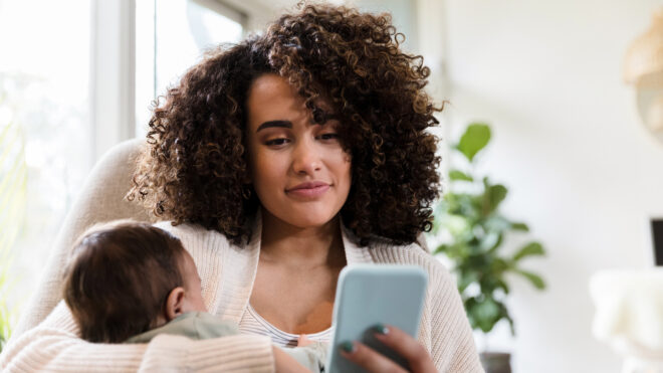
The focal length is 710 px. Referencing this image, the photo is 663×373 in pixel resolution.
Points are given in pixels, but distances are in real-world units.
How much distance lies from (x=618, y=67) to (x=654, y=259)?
1294 millimetres

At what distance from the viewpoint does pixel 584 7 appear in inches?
191

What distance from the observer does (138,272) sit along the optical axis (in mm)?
916

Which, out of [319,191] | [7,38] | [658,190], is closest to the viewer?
[319,191]

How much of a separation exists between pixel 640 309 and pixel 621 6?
208 cm

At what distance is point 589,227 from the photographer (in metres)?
4.74

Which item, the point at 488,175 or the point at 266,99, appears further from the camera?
the point at 488,175

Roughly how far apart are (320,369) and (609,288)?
11.7 ft

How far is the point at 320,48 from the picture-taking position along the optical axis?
1.30 metres

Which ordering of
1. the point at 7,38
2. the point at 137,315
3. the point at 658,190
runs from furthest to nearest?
1. the point at 658,190
2. the point at 7,38
3. the point at 137,315

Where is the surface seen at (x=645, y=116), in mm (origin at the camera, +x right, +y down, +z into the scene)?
(2003, -449, 4547)

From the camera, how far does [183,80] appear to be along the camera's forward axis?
1.41 metres

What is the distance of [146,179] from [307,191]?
1.19ft

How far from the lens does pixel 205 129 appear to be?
1351 millimetres

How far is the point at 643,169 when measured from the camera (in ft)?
15.1

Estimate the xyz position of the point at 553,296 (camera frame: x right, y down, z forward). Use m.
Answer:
(1.51, 0.74, 4.84)

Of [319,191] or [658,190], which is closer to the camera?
[319,191]

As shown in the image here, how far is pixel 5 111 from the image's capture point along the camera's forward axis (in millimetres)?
2285

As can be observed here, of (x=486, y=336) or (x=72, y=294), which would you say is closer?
(x=72, y=294)

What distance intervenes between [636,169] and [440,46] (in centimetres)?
170

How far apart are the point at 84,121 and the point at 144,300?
180cm

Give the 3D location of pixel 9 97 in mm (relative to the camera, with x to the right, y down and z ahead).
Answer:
(-1049, -291, 2322)

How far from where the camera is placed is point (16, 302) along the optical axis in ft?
7.70
